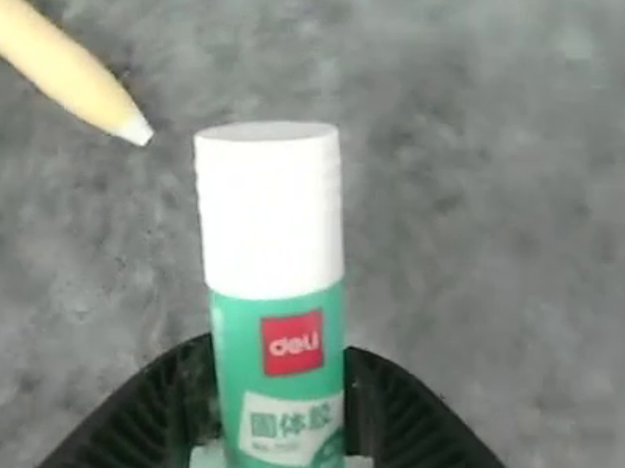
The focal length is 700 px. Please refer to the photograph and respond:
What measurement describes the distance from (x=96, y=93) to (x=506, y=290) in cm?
9.2

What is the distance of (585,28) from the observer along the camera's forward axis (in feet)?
0.44

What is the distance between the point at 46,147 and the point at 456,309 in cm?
9.1

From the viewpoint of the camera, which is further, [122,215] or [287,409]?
[122,215]

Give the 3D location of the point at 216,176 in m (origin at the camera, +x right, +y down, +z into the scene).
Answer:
(-0.013, -0.008, 0.097)

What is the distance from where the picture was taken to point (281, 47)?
0.439ft

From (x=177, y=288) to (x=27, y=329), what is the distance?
34mm

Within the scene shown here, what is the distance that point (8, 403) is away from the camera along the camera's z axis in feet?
0.52

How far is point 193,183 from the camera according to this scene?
0.14 meters

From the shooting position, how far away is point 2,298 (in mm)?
151

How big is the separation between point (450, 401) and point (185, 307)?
64mm

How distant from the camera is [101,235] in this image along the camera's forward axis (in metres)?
0.15

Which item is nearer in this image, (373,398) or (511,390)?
(373,398)

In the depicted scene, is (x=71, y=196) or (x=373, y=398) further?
(x=71, y=196)

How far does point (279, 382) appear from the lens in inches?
4.11

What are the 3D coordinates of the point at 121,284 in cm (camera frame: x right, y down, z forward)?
(-4.0, 1.1, 15.0)

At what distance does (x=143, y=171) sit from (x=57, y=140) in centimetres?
1.7

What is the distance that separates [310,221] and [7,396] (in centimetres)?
9.9

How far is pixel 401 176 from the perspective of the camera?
143mm

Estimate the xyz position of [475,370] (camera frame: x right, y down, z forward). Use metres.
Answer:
(0.037, 0.031, 0.158)

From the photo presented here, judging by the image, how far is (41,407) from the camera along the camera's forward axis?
0.16 meters
